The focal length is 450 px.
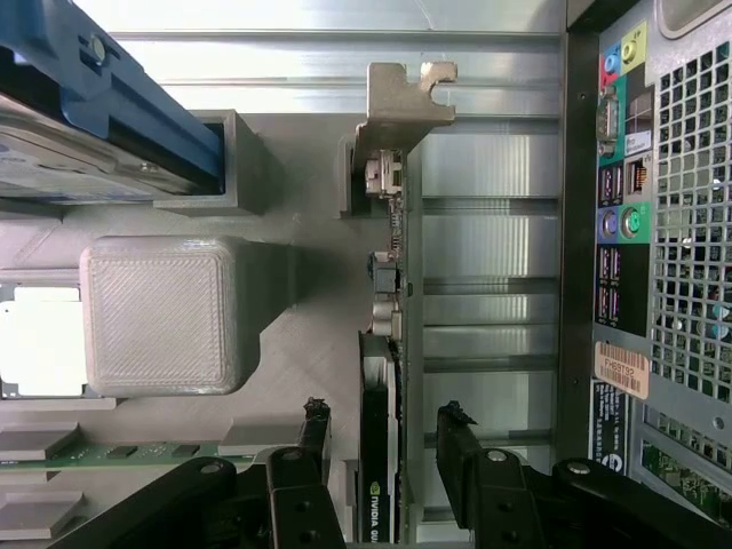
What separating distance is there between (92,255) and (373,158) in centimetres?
9.2

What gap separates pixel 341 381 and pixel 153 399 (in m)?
0.092

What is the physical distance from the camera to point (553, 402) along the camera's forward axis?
0.226m

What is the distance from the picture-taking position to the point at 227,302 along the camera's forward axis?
7.8cm

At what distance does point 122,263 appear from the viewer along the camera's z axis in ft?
0.251

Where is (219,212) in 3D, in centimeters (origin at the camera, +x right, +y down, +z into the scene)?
(-6.2, -2.9, 19.1)

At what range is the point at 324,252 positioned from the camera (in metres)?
0.217

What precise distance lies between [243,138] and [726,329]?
183 mm

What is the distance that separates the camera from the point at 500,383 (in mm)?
230

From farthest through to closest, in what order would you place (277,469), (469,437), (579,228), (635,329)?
1. (579,228)
2. (635,329)
3. (469,437)
4. (277,469)

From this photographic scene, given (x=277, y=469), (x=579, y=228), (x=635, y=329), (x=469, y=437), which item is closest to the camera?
(x=277, y=469)

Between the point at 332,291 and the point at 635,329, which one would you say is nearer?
the point at 635,329

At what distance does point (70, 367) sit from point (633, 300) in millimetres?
245

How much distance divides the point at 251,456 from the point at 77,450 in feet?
0.277

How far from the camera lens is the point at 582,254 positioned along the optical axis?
21.0 cm

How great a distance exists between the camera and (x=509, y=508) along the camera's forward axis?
0.081 meters

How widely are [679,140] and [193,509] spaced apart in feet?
0.604

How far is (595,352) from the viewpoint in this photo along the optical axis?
21.1 centimetres

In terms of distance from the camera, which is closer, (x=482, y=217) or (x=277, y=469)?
(x=277, y=469)

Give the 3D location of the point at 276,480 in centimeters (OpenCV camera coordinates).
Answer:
(-1.8, 4.0, 8.9)

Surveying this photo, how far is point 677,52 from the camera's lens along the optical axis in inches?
6.14

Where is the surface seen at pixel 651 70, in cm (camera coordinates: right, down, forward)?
(10.9, -8.0, 16.9)
